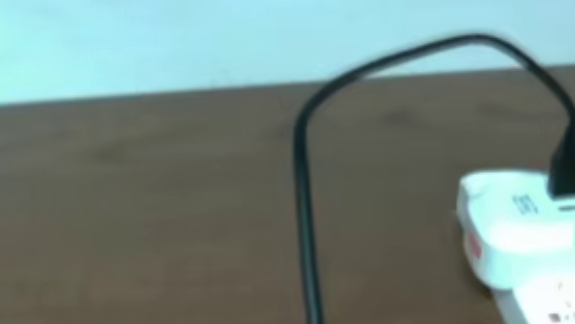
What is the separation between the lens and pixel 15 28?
1.889 feet

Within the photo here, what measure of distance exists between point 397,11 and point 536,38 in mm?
125

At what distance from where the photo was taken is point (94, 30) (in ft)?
1.905

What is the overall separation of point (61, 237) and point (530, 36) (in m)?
0.424

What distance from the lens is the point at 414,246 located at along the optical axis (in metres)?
0.401

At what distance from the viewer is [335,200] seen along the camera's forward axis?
44.6 centimetres

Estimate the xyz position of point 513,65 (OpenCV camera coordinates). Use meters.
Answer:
(0.200, -0.084, 0.613)

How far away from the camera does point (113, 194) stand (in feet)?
1.531

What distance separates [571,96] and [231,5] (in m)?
0.289

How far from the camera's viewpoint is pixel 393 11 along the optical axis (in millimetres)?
584

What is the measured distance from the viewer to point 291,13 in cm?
58.2

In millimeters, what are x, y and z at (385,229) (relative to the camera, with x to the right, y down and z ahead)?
(60, 42, 415)

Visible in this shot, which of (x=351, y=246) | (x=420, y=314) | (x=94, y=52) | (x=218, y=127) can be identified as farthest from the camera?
(x=94, y=52)

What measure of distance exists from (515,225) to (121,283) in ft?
0.710

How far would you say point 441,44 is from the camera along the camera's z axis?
1.964ft

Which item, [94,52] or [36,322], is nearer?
[36,322]

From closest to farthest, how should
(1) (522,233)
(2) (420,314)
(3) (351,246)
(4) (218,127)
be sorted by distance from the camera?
(1) (522,233) → (2) (420,314) → (3) (351,246) → (4) (218,127)

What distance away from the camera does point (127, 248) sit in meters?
0.412

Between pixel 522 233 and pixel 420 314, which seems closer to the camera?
pixel 522 233

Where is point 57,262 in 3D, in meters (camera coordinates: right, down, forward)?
(-0.140, 0.061, 0.402)

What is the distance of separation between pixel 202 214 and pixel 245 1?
0.217 meters

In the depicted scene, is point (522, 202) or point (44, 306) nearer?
point (522, 202)

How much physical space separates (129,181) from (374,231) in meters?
0.181
